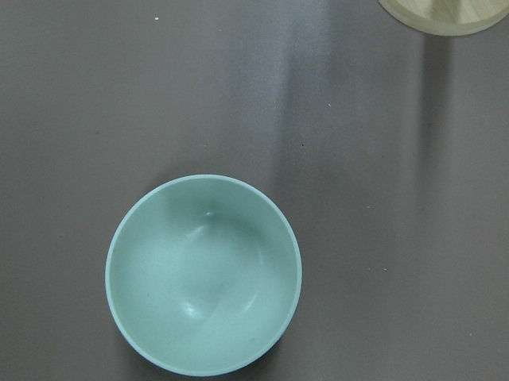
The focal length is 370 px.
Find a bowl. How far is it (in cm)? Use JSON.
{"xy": [203, 270], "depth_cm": 30.3}
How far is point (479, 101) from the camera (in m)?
0.326
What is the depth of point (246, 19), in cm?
34.6
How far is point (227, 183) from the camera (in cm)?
26.7
